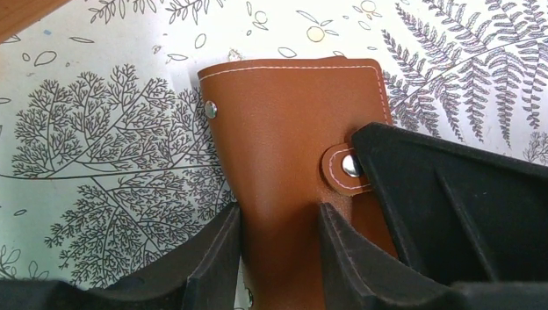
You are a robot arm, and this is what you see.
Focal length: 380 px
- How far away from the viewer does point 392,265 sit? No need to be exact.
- about 84 mm
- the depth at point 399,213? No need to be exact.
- about 133 mm
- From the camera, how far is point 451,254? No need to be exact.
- about 120 mm
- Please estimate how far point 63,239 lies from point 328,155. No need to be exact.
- about 103 mm
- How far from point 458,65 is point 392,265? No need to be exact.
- about 150 mm
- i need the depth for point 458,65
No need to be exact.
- about 195 mm
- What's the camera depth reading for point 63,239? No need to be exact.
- about 139 mm
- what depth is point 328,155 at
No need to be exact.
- about 149 mm
